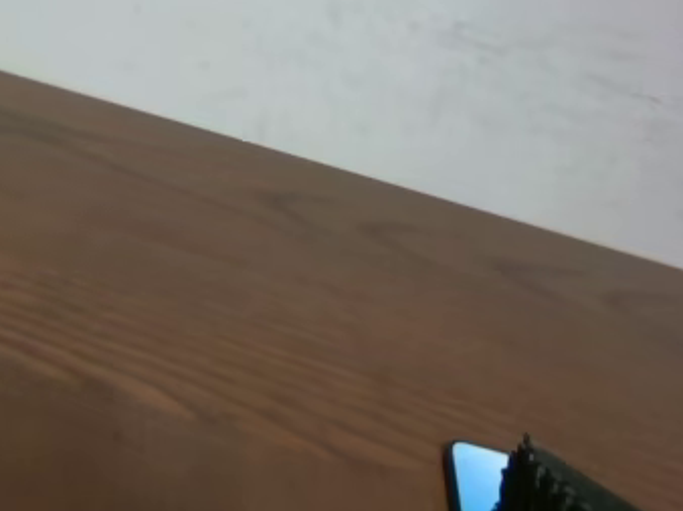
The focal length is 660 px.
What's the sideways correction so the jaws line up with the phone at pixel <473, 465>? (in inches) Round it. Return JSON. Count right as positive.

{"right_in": 5}

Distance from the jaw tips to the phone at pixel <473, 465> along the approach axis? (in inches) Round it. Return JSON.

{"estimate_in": 7}

